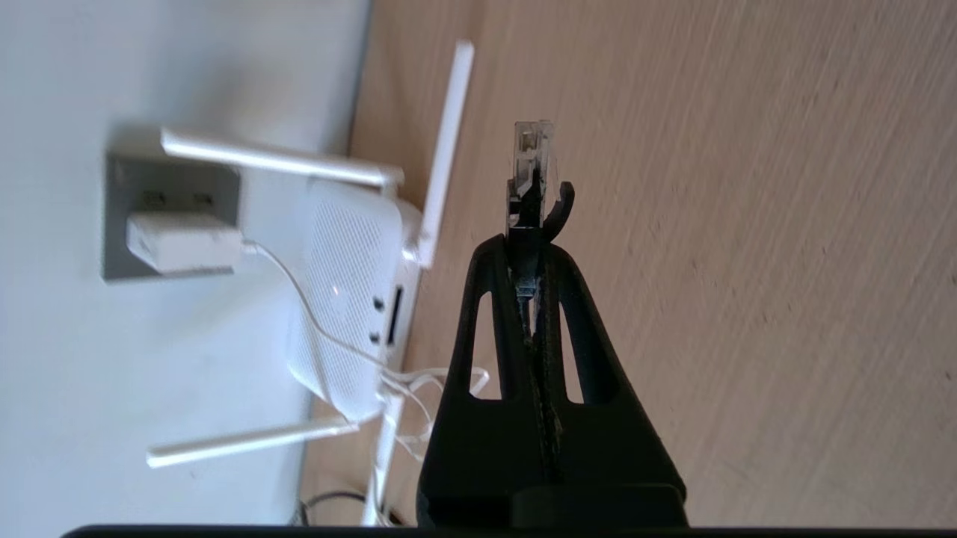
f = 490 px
Prompt: How much jaw opening does the small white adapter require? Tell me briefly.
Response: About 4.4 centimetres, judging by the image.

Prompt: Depth-wise, which is further back, the grey wall socket or the flat white router? Tell me briefly.
Response: The flat white router is deeper.

Prompt: The small white adapter is how far from the camera? Tell me briefly.
Response: 32.7 centimetres or so.

